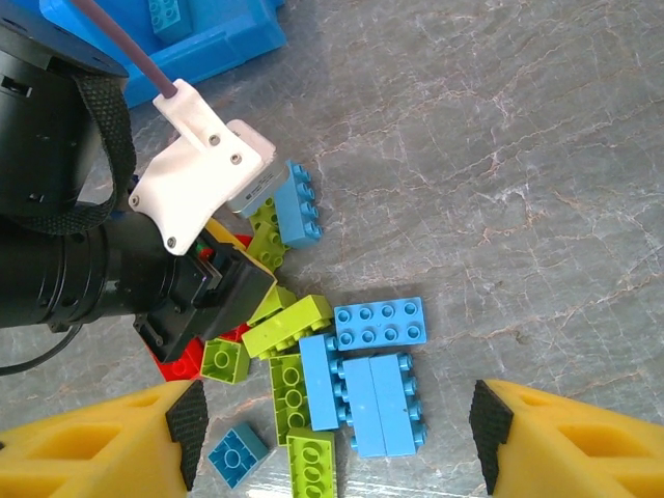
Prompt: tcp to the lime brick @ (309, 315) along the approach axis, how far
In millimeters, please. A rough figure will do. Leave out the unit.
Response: 171

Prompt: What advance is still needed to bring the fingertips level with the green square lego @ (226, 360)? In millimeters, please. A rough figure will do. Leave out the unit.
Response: 180

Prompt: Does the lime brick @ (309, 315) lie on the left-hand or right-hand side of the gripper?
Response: left

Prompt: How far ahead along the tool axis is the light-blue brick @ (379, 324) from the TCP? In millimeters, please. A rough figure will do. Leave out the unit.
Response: 164

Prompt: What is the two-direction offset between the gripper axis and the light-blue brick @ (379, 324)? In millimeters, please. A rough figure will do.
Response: 30 right, 102 down

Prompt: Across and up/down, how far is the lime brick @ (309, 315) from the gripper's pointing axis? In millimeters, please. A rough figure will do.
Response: 19 left, 100 down

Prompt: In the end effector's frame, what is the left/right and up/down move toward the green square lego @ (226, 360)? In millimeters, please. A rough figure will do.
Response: 87 left, 149 down

